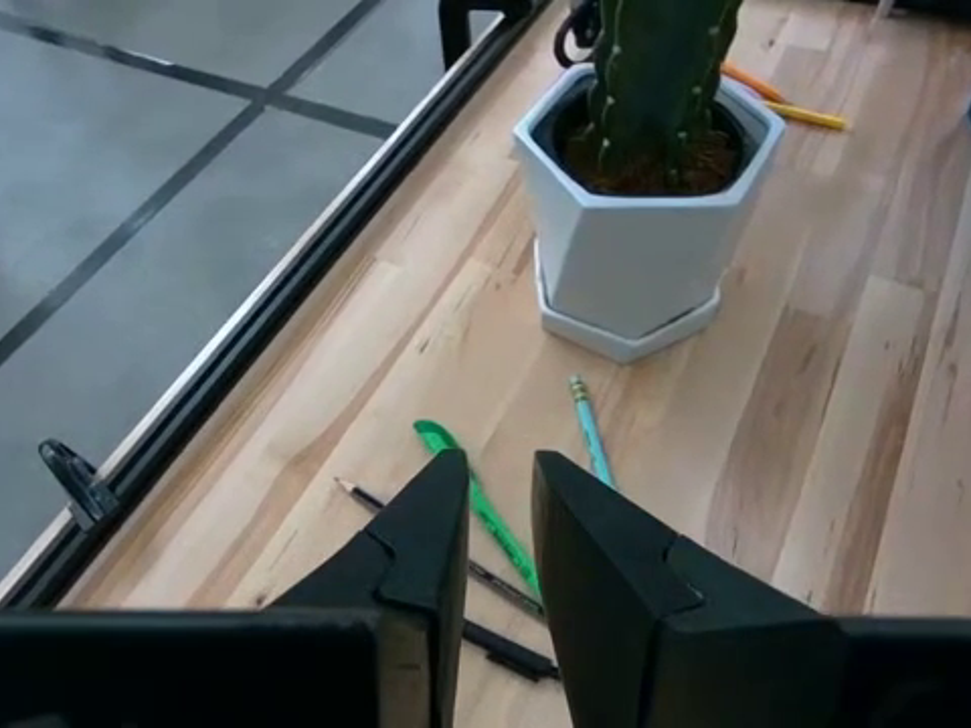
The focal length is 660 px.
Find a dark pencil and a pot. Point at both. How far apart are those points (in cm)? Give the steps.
Dark pencil: at (510, 595), depth ≈ 36.8 cm
Pot: at (632, 251), depth ≈ 35.8 cm
Difference across the image ≈ 20.2 cm
Depth difference = 36.8 − 35.8 = 1.0 cm
Total distance = √(difference across the image² + depth difference²) = √(20.2² + 1.0²) = 20.2 cm
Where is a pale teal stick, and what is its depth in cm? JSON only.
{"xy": [577, 383], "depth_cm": 43.4}
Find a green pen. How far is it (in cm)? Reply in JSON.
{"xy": [514, 549], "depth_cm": 37.8}
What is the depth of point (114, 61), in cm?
247.0
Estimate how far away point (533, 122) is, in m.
0.376
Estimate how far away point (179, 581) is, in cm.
39.7
